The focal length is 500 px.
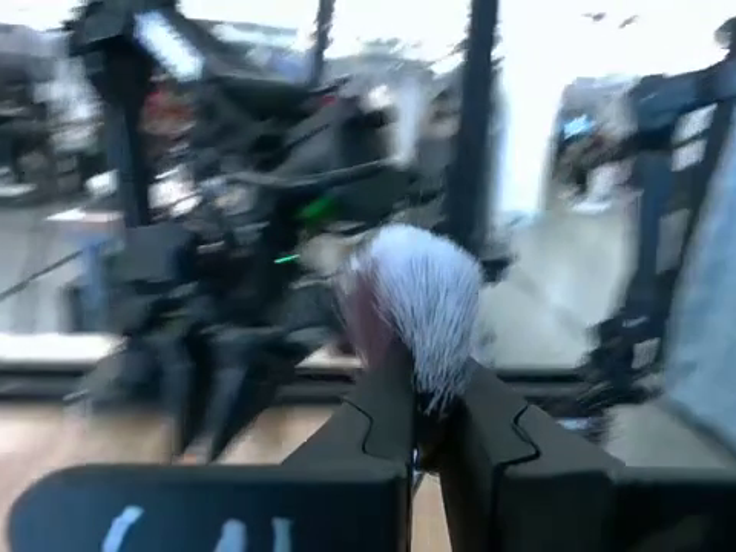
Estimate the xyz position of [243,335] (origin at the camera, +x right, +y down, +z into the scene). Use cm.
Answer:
(-7.6, 3.6, 30.6)

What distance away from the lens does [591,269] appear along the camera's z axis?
144.11 inches

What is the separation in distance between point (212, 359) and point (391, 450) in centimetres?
29.7

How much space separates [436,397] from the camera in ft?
0.283

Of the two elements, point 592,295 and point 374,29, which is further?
point 592,295

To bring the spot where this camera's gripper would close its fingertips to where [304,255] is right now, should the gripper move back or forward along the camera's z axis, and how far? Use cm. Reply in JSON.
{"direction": "forward", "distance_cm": 23.5}

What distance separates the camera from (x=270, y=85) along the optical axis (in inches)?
14.31

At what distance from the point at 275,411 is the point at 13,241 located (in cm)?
400.5

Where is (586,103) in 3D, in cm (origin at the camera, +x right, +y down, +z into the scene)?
(172.2, -135.9, 385.5)

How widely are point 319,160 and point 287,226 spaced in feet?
0.174

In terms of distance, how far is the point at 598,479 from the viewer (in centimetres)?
4.0

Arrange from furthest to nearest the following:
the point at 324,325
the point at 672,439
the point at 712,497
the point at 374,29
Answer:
the point at 374,29 → the point at 672,439 → the point at 324,325 → the point at 712,497

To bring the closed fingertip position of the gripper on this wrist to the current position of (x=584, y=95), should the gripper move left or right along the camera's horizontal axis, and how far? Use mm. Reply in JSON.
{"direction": "right", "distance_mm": 1689}

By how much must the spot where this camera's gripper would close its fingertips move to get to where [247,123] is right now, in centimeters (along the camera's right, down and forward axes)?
(-9.4, -12.3, 22.8)

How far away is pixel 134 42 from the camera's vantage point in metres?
0.452

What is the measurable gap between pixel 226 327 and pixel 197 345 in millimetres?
28

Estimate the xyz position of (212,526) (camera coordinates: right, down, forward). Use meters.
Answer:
(-0.011, 0.018, 0.036)

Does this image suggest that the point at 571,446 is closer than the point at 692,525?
No

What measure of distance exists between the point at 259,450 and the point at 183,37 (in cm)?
40.6

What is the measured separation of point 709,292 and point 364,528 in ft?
9.054

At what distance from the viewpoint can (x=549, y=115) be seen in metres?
3.671

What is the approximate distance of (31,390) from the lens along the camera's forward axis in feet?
1.976

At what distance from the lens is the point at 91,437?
0.543m

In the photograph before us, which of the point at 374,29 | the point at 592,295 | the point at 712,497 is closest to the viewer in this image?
the point at 712,497

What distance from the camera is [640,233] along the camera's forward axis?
563 mm

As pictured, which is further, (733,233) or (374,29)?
(374,29)

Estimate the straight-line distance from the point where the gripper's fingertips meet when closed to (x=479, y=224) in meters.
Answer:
0.455
